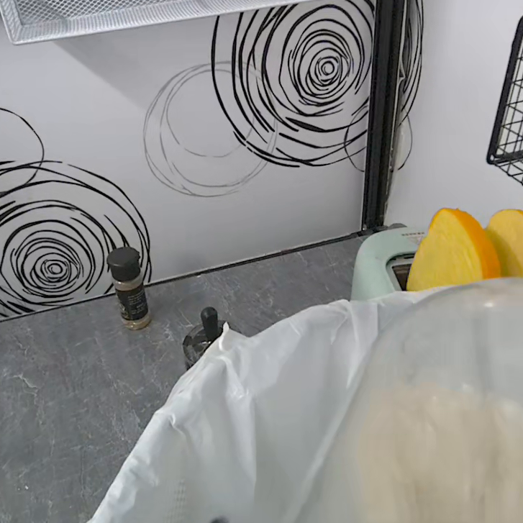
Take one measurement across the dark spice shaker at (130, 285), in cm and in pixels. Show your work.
Actual span ≈ 11.3 cm
Edge pixels: (120, 248), (142, 328)
Apparent span = √((142 - 120)² + (328 - 248)²) = 83 px
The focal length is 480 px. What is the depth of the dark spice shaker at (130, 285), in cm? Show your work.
Distance from the camera = focal length · actual span / apparent span = 480 · 11.3 / 83 = 65.3 cm
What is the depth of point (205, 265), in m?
0.82
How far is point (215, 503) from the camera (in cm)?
21.9
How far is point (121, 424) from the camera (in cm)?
55.1
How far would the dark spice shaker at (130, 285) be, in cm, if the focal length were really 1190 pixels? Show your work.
Distance from the camera = focal length · actual span / apparent span = 1190 · 11.3 / 83 = 162.0 cm
